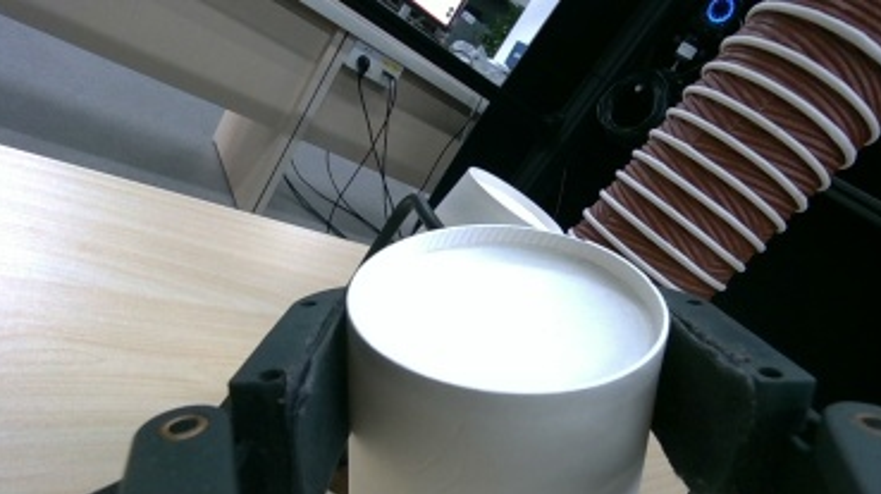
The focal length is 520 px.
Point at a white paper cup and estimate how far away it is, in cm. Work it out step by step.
Pixel: (507, 320)
Opposite edges: (352, 399), (652, 399)
Span in pixels = 652 - 352 = 300 px
Actual span ≈ 4.9 cm
Distance from the camera = focal length × actual span / span in pixels = 520 × 4.9 / 300 = 8.5 cm
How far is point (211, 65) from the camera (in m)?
1.366
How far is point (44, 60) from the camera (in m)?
1.726
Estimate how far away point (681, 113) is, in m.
0.266
